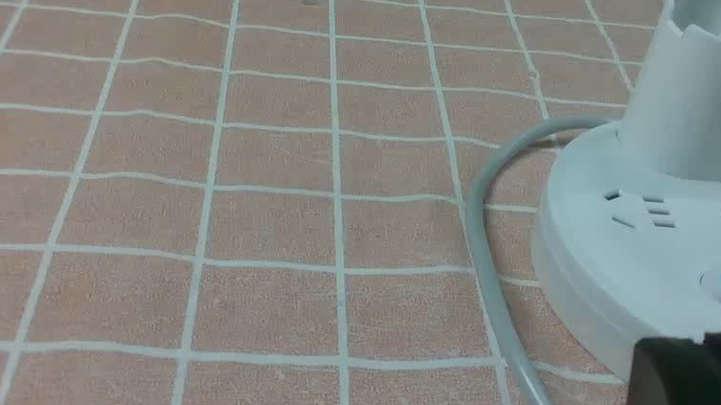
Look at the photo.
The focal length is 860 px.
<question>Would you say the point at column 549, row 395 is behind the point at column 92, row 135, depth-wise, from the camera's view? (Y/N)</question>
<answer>N</answer>
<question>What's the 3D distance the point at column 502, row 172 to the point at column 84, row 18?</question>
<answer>21.8cm</answer>
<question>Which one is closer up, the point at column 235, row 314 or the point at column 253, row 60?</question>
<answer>the point at column 235, row 314</answer>
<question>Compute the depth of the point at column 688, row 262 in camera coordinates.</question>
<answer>28.1cm</answer>
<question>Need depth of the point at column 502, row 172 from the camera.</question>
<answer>35.9cm</answer>
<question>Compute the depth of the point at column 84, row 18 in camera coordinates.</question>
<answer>42.3cm</answer>
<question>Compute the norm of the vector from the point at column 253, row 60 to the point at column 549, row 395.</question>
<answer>21.6cm</answer>
